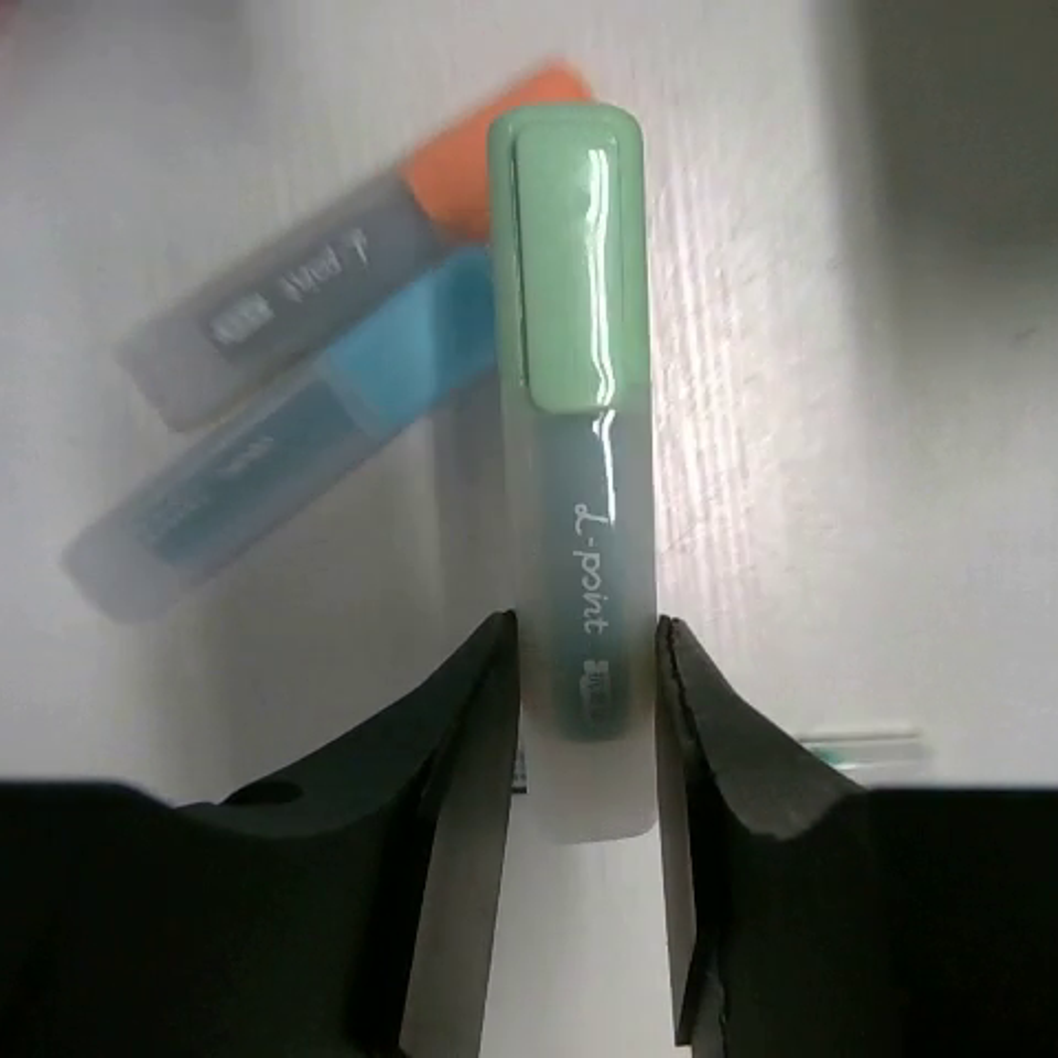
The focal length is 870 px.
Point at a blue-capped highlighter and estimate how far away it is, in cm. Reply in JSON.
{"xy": [422, 347], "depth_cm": 19.7}
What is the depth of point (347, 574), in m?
0.215
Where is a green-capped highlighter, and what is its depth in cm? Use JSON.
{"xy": [565, 159], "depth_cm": 11.6}
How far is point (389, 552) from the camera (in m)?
0.215
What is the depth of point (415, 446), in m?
0.213
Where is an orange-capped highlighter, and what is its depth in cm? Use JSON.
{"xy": [325, 274], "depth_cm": 20.5}
